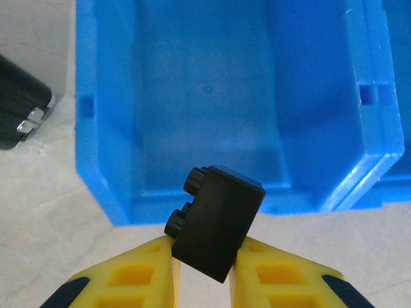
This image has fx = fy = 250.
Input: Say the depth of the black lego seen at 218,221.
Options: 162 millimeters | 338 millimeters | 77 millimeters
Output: 77 millimeters
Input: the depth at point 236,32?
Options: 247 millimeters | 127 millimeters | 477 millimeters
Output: 247 millimeters
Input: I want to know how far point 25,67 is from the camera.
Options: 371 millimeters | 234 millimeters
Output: 234 millimeters
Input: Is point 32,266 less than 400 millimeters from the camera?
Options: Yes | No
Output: Yes
